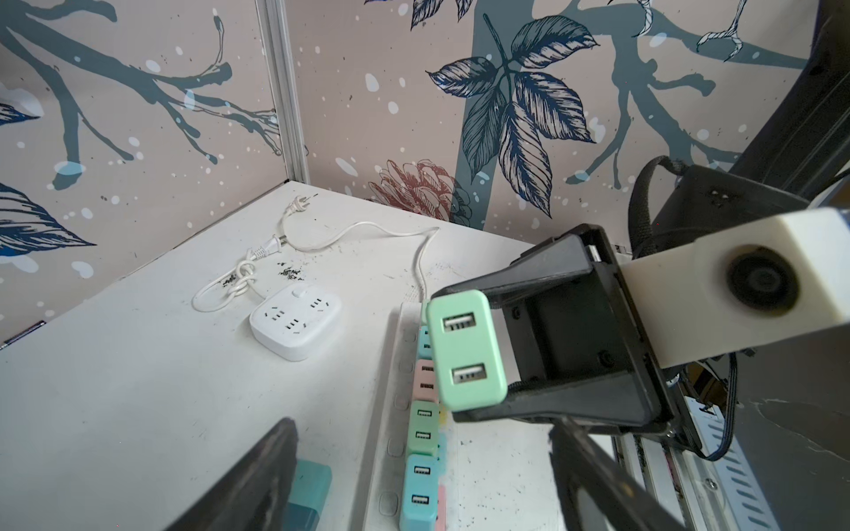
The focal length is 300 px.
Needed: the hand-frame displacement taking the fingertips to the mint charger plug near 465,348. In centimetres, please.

Right: 1.7 centimeters, up: 0.9 centimeters, forward: 2.5 centimeters.

